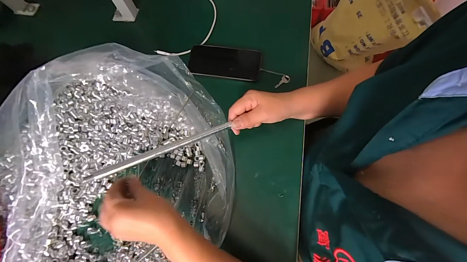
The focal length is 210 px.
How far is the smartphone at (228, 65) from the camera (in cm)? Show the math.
Edge pixels: (189, 57), (260, 66)
Actual size across the line of sight ~ 15.8 cm
Apparent size = sqrt((260 - 189)**2 + (66 - 57)**2) = 72 px
Depth = focal length * actual size / apparent size = 210 * 15.8 / 72 = 46.1 cm
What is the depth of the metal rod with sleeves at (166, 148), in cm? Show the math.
Edge pixels: (82, 181), (230, 124)
Actual size across the line of sight ~ 23.0 cm
Apparent size = sqrt((230 - 82)**2 + (181 - 124)**2) = 159 px
Depth = focal length * actual size / apparent size = 210 * 23.0 / 159 = 30.4 cm
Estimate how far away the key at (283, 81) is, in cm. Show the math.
Edge pixels: (286, 75), (276, 88)
Actual size across the line of sight ~ 3.6 cm
Apparent size = sqrt((286 - 276)**2 + (88 - 75)**2) = 16 px
Depth = focal length * actual size / apparent size = 210 * 3.6 / 16 = 47.2 cm
